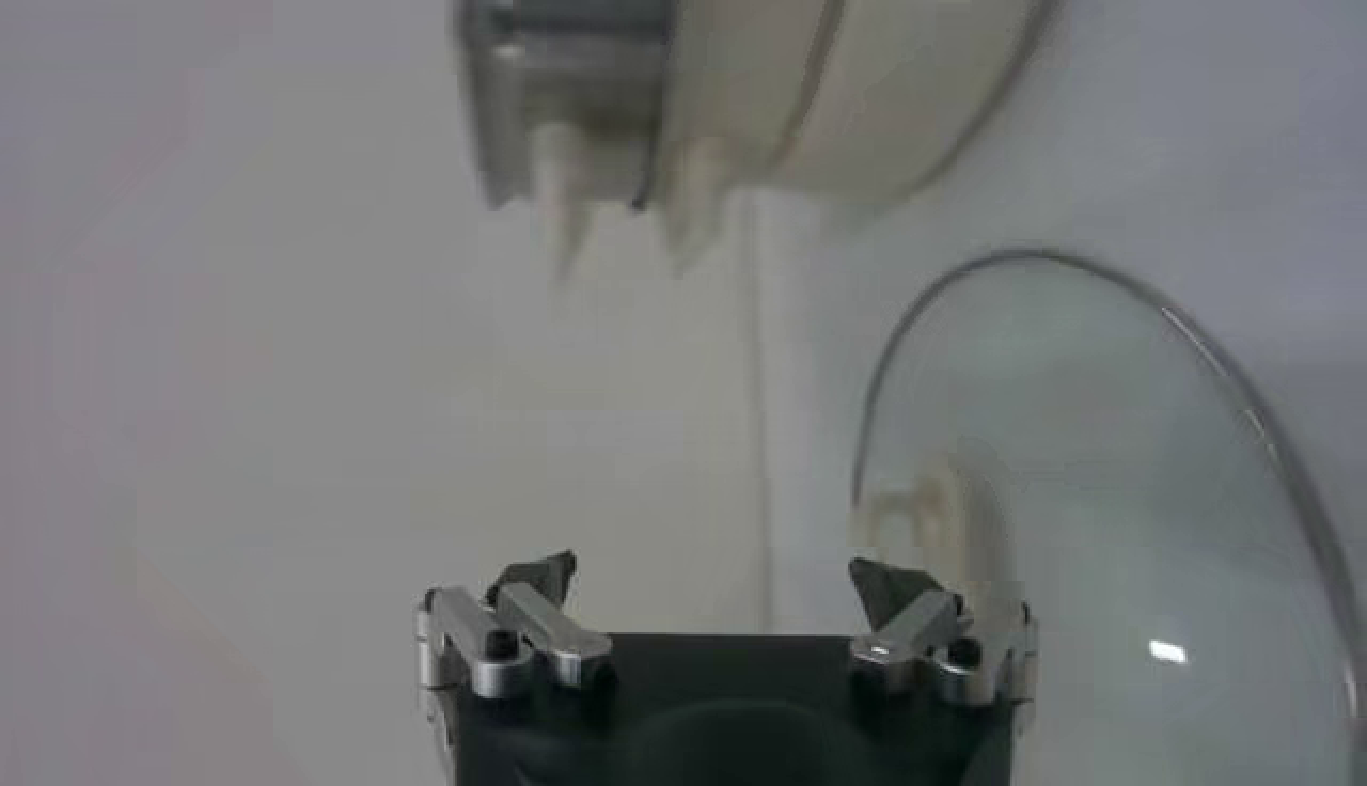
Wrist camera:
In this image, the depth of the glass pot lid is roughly 29 centimetres.
